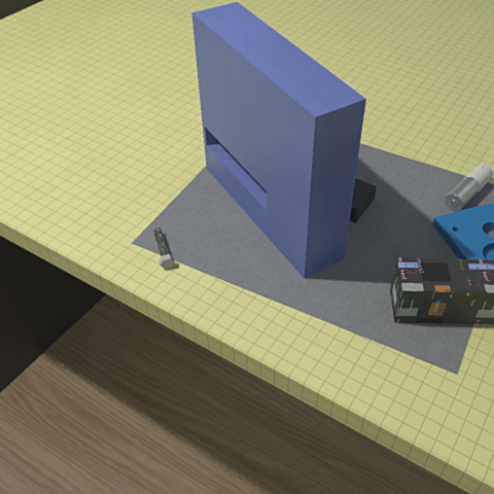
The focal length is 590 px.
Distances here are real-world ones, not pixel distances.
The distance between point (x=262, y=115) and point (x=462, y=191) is 24.2 cm.
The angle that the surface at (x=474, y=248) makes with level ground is 0°.
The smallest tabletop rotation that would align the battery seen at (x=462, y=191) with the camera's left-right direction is 46°.
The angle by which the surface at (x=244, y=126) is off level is 90°.
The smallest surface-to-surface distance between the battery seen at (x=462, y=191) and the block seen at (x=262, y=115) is 13.7 cm.
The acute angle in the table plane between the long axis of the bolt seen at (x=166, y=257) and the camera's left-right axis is 73°.
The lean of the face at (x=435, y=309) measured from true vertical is 0°.
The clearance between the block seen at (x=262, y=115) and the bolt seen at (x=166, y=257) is 8.6 cm.
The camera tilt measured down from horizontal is 46°.
